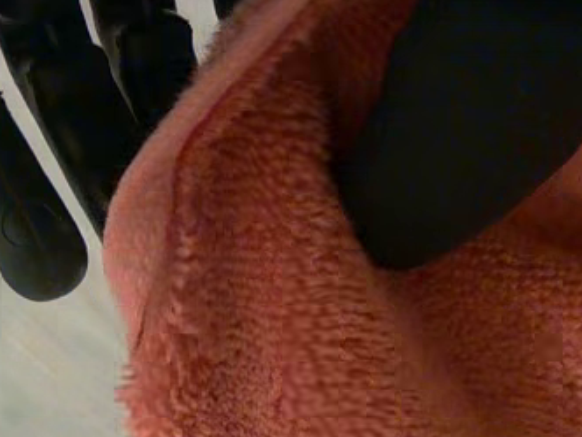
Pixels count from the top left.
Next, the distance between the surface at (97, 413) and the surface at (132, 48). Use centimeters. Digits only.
44.0
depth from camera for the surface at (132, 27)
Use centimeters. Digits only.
14.4
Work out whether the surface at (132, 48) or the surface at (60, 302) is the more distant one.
surface at (60, 302)
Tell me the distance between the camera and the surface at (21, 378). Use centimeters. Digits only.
50.0
